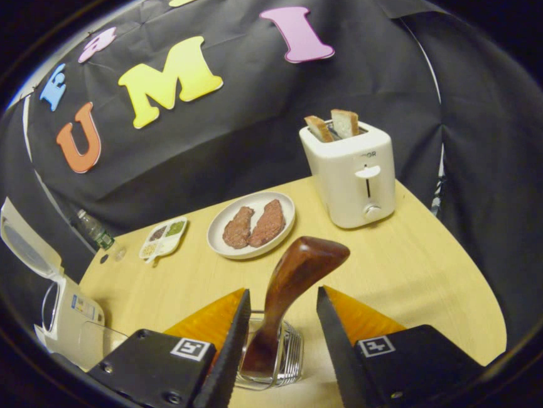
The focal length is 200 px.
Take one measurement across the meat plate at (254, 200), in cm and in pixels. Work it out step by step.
Physical size: about 20.0 cm
Edge pixels: (210, 246), (294, 204)
Apparent size = sqrt((294 - 210)^2 + (246 - 204)^2) = 94 px
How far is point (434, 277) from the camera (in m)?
0.193
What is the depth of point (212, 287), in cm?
32.4
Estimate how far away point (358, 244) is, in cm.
29.6
